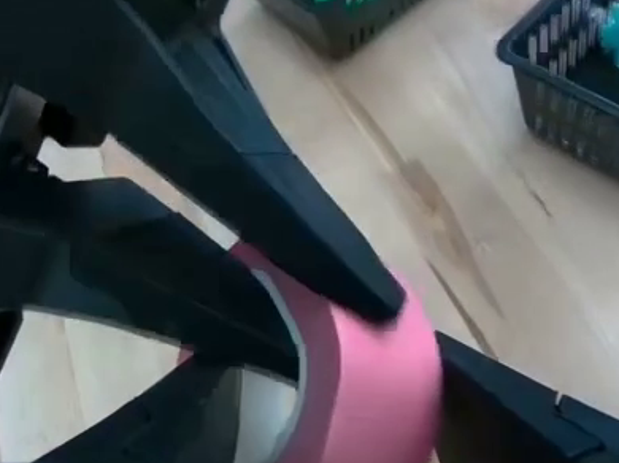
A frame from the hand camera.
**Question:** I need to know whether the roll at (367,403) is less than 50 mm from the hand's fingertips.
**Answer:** yes

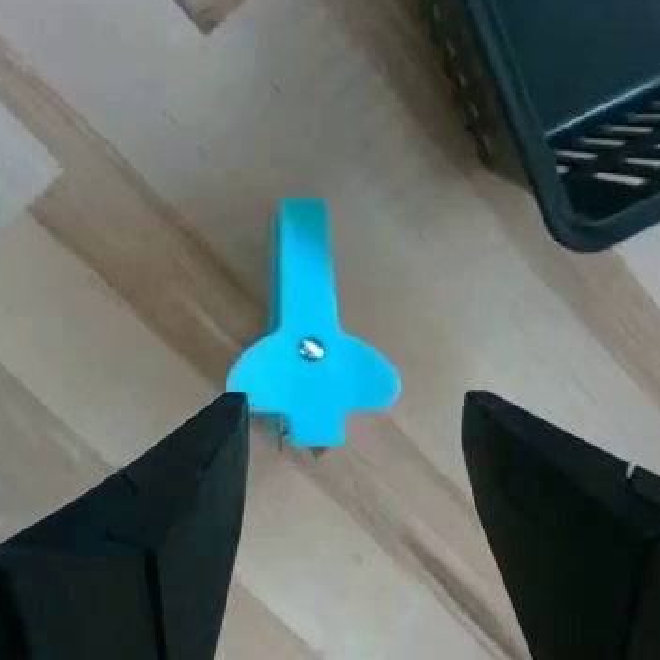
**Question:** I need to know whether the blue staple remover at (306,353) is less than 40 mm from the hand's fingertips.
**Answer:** yes

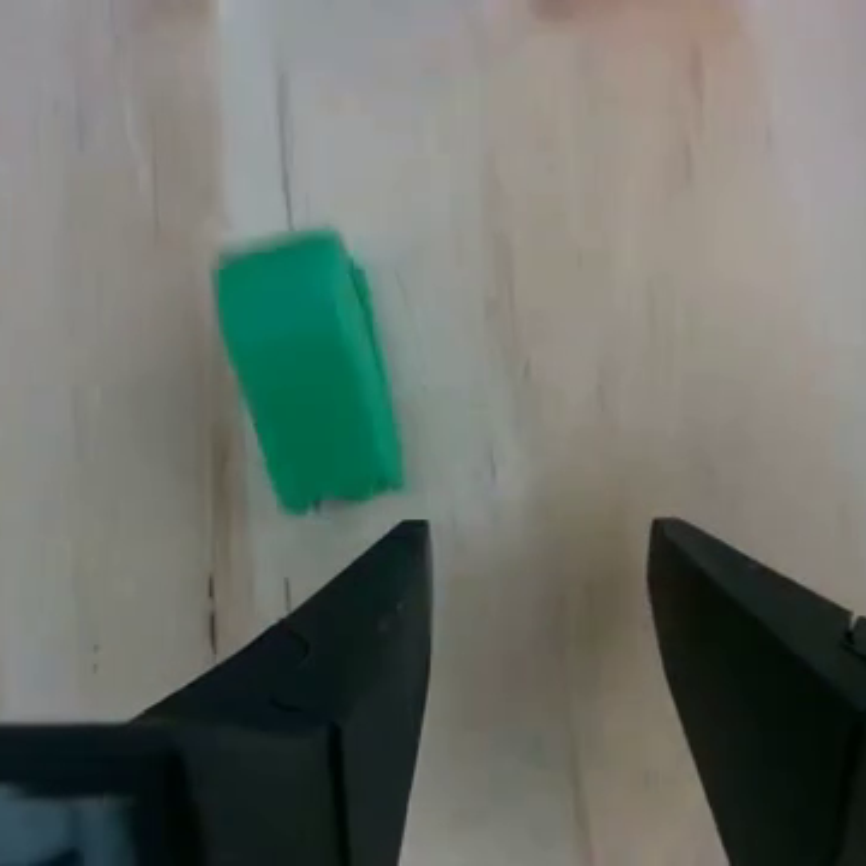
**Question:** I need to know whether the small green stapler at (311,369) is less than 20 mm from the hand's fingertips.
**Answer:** no

